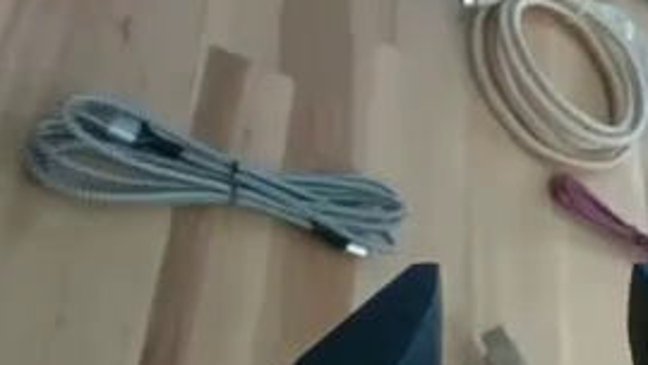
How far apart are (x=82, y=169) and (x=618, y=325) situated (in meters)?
0.31

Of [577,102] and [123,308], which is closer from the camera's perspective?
[123,308]

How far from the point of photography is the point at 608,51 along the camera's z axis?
0.53 m

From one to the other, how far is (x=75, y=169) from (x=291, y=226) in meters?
0.10

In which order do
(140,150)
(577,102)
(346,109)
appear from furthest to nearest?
(577,102) > (346,109) > (140,150)

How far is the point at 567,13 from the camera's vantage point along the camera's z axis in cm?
52.2

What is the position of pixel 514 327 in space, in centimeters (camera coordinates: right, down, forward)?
(10.2, 7.8, 40.8)

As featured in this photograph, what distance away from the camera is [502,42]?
46.8 centimetres

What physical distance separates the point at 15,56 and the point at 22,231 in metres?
0.07

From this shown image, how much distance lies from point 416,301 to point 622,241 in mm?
429

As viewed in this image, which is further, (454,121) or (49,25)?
(454,121)

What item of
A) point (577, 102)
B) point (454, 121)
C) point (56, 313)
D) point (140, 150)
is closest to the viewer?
point (56, 313)

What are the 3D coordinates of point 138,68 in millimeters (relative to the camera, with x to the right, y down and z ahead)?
(-78, -50, 358)

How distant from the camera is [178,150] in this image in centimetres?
34.0

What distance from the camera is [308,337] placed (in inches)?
13.70

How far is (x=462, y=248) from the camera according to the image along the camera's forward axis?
410 millimetres

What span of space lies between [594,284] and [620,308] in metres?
0.02

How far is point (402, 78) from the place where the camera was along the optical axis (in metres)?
0.44

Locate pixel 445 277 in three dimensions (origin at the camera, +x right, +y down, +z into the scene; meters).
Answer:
(0.063, 0.048, 0.398)

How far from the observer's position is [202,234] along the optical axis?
343 mm

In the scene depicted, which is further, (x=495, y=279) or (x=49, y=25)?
(x=495, y=279)

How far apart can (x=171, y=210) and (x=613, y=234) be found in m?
0.28

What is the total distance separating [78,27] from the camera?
35.2cm
